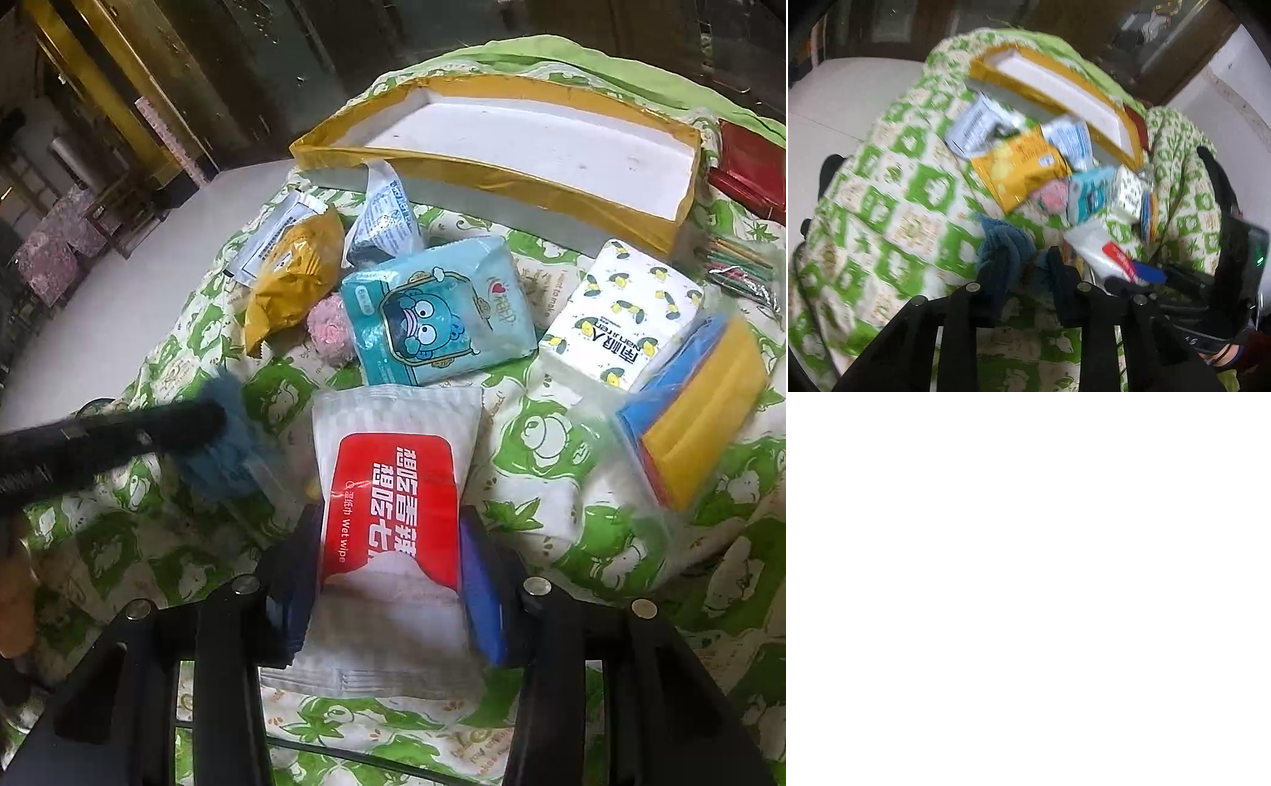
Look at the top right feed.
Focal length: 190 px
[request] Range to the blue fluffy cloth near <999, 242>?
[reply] 12.5 centimeters.
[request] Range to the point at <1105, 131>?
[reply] 31.8 centimeters.
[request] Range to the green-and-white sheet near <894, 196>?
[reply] 13.0 centimeters.
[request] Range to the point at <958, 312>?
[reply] 6.0 centimeters.
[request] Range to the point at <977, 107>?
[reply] 18.1 centimeters.
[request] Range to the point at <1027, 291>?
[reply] 13.4 centimeters.
